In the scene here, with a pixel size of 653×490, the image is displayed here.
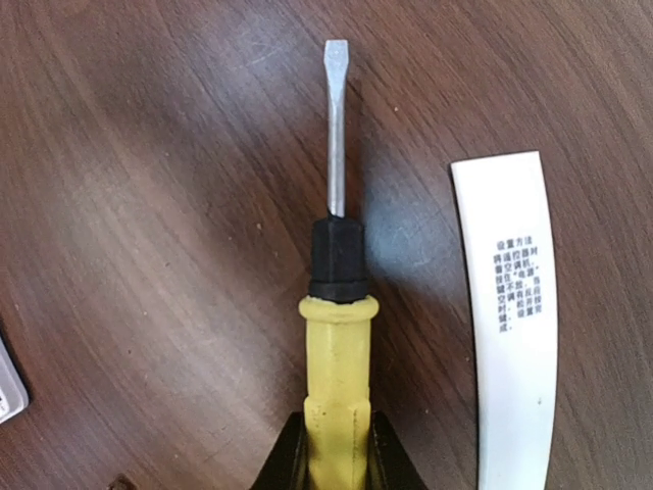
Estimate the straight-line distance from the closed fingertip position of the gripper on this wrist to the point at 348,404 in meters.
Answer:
0.023

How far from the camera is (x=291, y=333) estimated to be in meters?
0.099

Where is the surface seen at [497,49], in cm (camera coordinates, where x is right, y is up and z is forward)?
(5.4, 6.3, 9.2)

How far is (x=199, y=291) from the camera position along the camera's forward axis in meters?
0.100

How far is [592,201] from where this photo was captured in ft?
0.304

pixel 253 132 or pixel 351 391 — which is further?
pixel 253 132

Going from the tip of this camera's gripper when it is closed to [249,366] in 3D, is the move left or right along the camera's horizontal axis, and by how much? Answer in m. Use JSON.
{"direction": "left", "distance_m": 0.027}

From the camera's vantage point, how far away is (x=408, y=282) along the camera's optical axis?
0.318 ft

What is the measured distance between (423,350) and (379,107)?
7.3 centimetres

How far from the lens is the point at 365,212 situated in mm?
96

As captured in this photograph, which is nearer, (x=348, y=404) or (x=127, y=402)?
(x=348, y=404)

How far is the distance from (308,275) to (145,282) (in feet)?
0.177

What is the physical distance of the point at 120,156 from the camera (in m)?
0.099

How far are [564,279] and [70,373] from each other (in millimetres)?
185

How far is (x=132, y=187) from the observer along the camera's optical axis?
0.099 meters

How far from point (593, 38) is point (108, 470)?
0.871 ft

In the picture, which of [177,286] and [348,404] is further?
[177,286]

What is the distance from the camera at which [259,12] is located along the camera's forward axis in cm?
9.4

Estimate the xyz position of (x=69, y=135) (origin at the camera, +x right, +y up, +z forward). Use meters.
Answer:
(-0.098, 0.040, 0.100)

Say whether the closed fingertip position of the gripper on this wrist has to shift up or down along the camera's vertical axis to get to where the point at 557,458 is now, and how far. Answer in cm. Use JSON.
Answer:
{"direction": "down", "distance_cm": 3.1}

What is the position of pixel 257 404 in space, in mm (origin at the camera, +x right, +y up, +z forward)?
(-24, -52, 101)

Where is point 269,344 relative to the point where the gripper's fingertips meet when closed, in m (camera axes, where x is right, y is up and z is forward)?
(-0.020, 0.024, 0.008)

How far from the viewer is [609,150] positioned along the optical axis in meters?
0.091

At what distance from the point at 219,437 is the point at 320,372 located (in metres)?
0.058

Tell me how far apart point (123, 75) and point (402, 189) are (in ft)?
0.339
